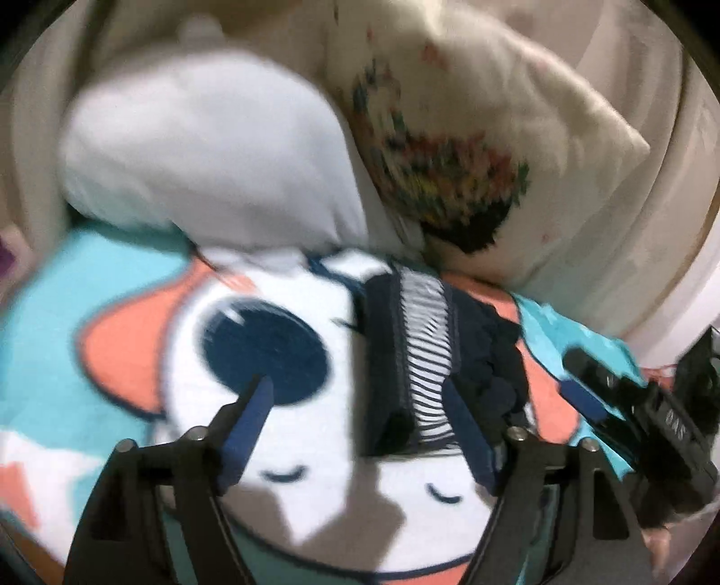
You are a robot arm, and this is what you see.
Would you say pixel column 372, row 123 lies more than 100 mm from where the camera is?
yes
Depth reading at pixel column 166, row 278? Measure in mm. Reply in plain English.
I'd estimate 200 mm.
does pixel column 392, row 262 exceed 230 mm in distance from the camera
yes
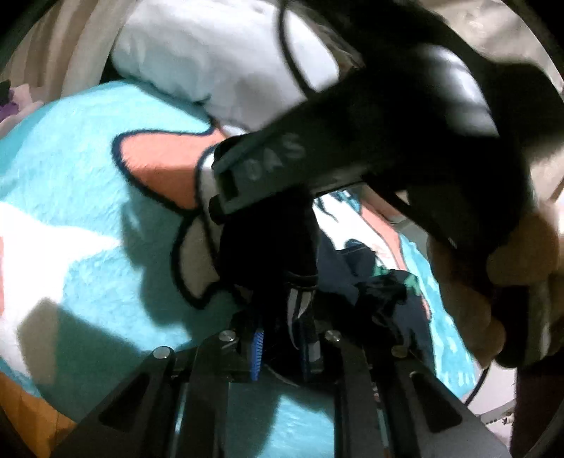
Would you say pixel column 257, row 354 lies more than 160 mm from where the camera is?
no
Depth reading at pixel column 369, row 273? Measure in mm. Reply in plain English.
I'd estimate 221 mm.
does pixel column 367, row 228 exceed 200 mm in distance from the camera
yes
